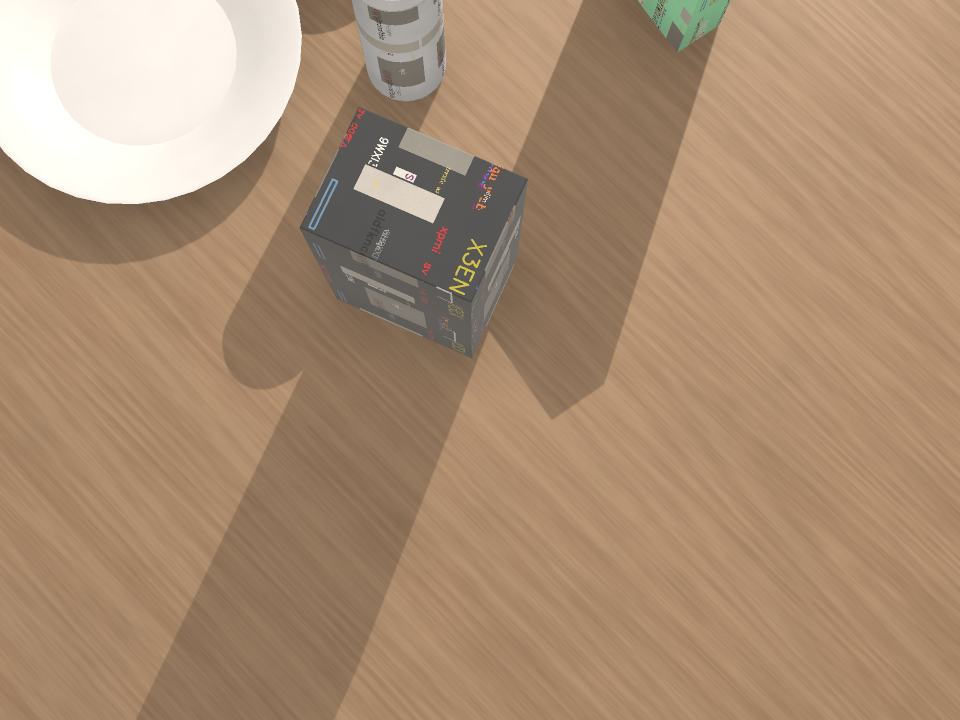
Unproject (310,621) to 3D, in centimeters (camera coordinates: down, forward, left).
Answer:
(16.2, 69.5, 10.5)

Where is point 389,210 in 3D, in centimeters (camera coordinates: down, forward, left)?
(-7.6, 57.3, 4.6)

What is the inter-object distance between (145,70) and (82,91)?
4.4cm

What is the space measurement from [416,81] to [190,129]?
155 mm

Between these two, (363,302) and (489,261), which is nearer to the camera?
(489,261)

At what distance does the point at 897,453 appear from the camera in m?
0.715

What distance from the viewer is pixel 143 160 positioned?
0.737m

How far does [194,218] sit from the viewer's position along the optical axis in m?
0.739

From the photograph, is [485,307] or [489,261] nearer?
[489,261]

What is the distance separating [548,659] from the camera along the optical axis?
27.24 inches

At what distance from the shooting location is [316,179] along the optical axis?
744 millimetres

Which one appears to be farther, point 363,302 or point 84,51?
point 84,51

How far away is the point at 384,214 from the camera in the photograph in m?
0.572

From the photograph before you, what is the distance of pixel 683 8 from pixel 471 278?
0.268 metres

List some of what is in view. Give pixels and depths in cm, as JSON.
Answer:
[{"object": "box", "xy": [416, 230], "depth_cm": 57.1}]

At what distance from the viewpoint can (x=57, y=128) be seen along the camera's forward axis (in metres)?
0.740

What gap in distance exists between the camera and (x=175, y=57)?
754 mm

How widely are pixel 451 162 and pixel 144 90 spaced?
0.926ft
